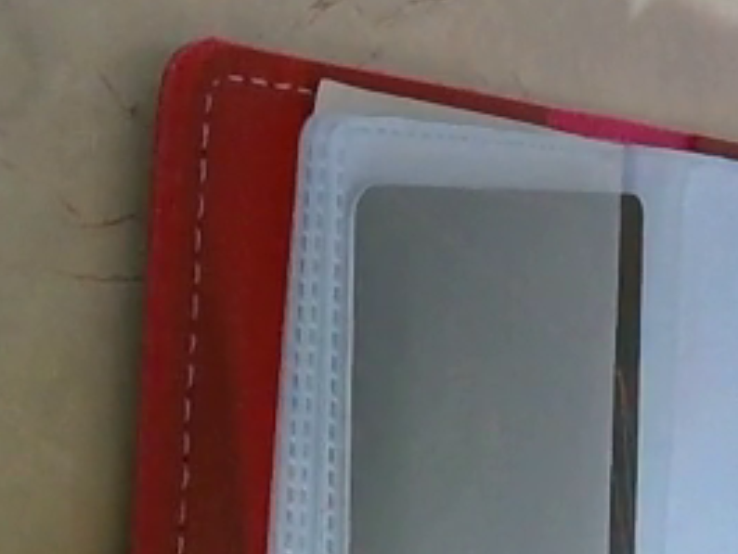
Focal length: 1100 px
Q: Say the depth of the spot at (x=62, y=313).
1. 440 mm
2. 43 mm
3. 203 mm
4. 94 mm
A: 4
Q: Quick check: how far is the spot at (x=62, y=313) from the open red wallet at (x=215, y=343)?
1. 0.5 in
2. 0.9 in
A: 1
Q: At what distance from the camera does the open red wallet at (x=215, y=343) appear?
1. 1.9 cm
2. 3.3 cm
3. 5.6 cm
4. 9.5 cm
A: 4
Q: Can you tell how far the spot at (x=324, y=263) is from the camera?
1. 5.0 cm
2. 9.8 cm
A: 2
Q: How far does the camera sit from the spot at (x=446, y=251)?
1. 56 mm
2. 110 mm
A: 2
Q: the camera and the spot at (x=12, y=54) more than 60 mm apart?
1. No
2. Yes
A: 2
